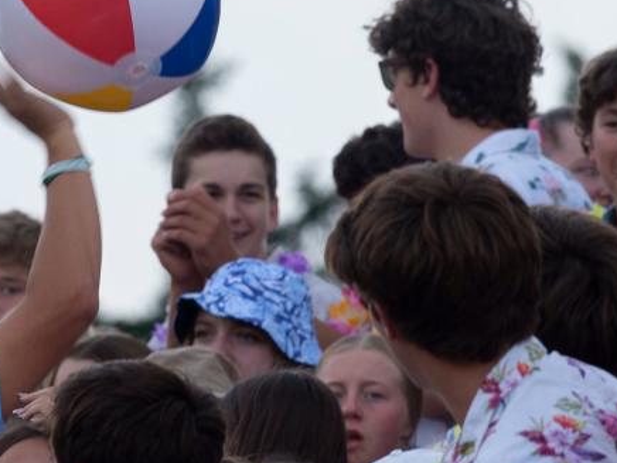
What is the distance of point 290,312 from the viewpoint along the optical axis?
16.5 m

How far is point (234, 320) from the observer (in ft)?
53.6

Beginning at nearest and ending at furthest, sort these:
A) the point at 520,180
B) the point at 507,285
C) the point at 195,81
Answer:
the point at 507,285 < the point at 520,180 < the point at 195,81

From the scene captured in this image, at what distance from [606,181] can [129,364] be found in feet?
17.2

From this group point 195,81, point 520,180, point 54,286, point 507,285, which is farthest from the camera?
point 195,81

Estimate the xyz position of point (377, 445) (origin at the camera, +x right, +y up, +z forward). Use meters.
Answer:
(0.22, -0.70, 14.64)

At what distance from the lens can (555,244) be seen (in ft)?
31.3

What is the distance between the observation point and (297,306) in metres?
16.6

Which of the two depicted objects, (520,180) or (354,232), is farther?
(520,180)

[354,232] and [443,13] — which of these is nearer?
[354,232]

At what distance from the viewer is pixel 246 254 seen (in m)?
18.3

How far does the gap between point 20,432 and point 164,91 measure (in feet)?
3.41

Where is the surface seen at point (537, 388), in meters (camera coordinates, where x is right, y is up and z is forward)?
(0.43, -0.30, 8.46)

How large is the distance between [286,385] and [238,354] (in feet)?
9.67

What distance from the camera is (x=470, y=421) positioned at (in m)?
8.59

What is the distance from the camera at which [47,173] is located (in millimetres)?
12082

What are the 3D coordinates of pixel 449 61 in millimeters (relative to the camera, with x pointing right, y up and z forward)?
(477, 575, 15239)

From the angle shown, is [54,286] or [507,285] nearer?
[507,285]

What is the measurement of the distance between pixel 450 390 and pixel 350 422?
18.9 ft

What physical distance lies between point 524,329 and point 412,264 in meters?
0.32

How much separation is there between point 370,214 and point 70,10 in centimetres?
343

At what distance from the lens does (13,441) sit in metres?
12.6

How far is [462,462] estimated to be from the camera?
27.9ft
